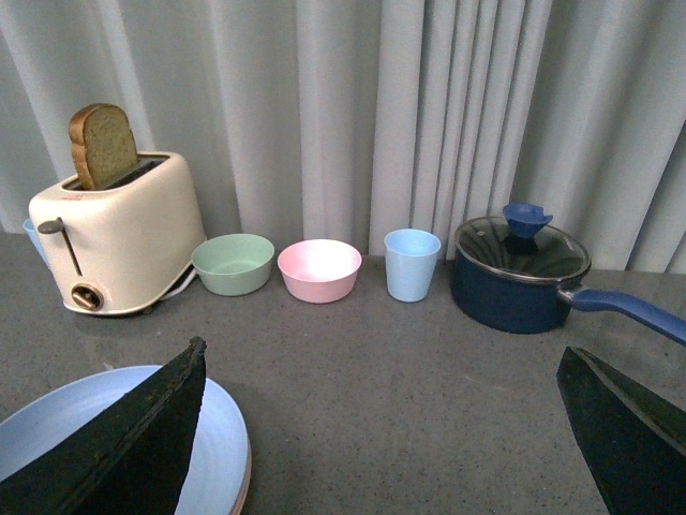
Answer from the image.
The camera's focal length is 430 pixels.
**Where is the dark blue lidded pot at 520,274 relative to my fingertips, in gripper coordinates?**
19.6 cm to the right; 18.9 cm down; 34.6 cm forward

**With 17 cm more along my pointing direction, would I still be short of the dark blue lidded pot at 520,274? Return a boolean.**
true

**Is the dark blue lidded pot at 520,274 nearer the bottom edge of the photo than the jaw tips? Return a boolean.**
false

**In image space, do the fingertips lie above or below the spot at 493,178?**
below

